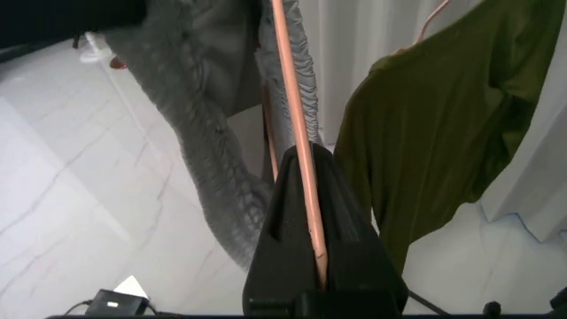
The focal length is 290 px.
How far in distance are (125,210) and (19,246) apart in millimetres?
510

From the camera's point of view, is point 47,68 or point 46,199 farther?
point 47,68

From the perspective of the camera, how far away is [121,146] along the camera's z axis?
190.3 cm

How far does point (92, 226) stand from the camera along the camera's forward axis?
1.438m

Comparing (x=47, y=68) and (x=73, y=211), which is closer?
(x=73, y=211)

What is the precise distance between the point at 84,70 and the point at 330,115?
2.762 metres

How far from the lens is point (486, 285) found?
101.5 cm

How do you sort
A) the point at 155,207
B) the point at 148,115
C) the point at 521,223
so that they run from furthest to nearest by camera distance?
the point at 148,115
the point at 155,207
the point at 521,223

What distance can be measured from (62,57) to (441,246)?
4.126 meters

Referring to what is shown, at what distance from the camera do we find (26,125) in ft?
7.345

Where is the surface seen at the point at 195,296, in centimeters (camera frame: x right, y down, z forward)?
(-34.0, 54.0, 112.5)

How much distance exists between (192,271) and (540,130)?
133.6 centimetres

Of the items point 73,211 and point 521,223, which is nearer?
point 521,223

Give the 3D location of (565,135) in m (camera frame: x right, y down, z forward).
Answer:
(0.855, -0.074, 0.849)

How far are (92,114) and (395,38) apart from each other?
2268 millimetres

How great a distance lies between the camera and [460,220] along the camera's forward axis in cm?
122.4

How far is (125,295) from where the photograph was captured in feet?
3.651

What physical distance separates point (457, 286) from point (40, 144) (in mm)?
2624

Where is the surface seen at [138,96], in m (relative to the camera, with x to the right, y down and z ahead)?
(-1.188, -0.530, 2.372)

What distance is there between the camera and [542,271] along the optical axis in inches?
40.52

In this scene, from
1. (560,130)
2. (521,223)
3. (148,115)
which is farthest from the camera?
(148,115)

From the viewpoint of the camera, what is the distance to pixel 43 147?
6.552 ft

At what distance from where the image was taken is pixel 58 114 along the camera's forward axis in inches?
91.29
